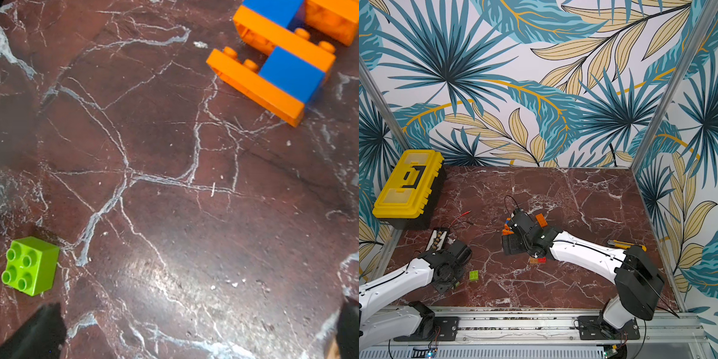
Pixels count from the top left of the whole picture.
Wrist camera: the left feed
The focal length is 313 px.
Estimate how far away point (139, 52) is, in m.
0.248
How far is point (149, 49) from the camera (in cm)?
24.5
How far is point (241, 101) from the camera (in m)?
0.218
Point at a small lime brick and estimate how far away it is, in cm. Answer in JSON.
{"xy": [29, 265], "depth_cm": 23.4}
